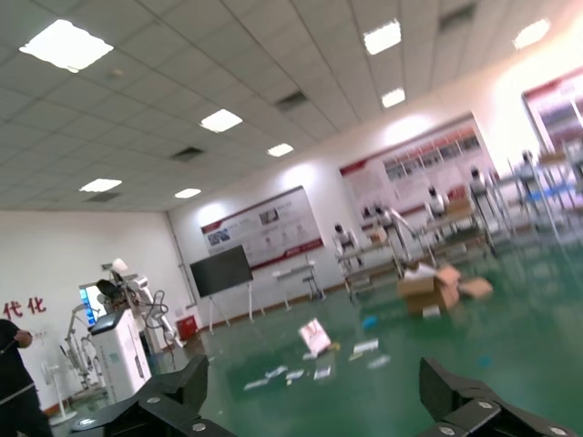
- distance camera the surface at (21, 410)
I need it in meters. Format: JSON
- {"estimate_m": 3.12}
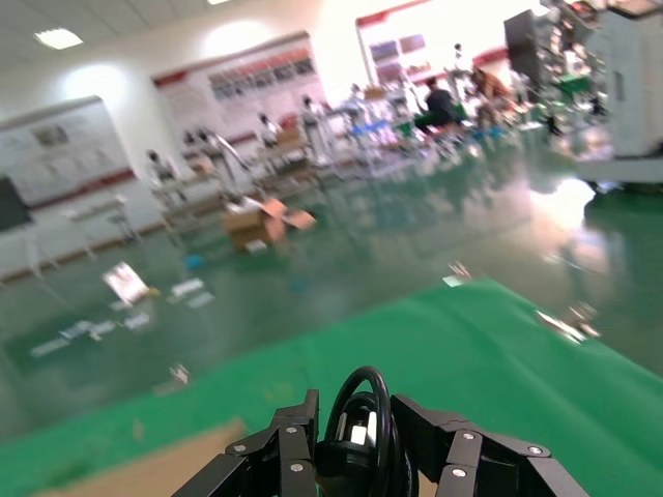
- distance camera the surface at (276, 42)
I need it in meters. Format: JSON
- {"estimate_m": 6.70}
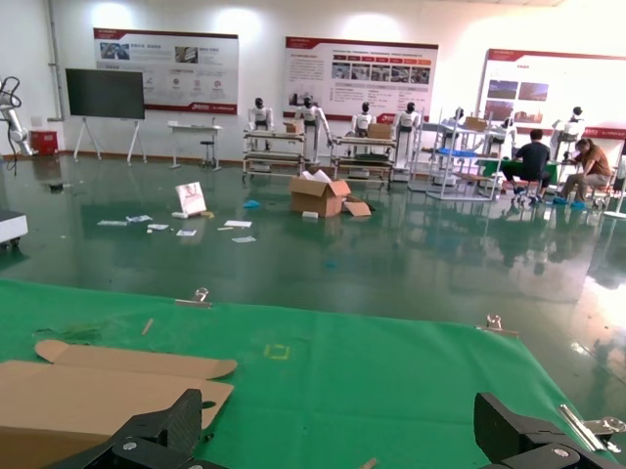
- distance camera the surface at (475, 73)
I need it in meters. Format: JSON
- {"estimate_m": 6.29}
